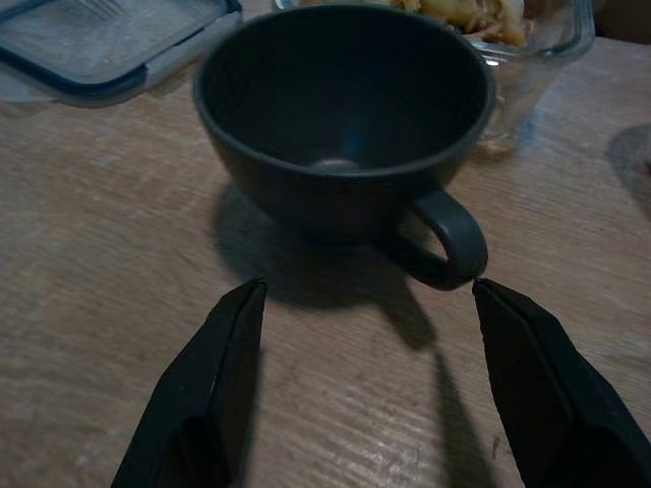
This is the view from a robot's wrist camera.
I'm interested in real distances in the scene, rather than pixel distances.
The estimated distance from pixel (37, 279) to pixel (378, 278) is 13 cm.
Between pixel (525, 202) and pixel (378, 278), the one closer to the camera is pixel (378, 278).
Relative to the camera, pixel (45, 142) is deeper than pixel (396, 418) by 8 cm.
Pixel (525, 202) and pixel (396, 418) sit about 11 cm from each other.
From the viewpoint of this photo, pixel (364, 356) is 13 cm away.
As the crow flies, pixel (364, 356) to pixel (184, 449) is 8 cm.
The additional distance from the camera to pixel (37, 279), beyond pixel (184, 449), is 9 cm.
